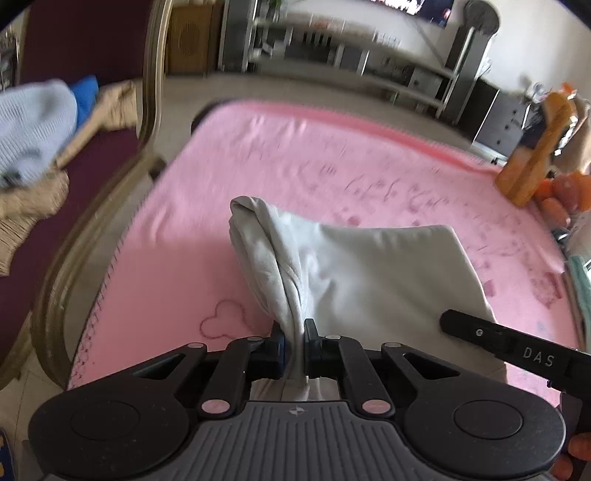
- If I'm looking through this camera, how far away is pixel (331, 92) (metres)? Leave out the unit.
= 1.76
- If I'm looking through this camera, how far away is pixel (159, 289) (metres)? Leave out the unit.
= 0.19
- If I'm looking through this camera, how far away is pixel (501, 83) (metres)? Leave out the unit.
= 1.54
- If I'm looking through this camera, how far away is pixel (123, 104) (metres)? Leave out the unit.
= 0.23
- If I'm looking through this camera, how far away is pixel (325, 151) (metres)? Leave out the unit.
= 0.36
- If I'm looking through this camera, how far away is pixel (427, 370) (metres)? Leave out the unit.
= 0.08
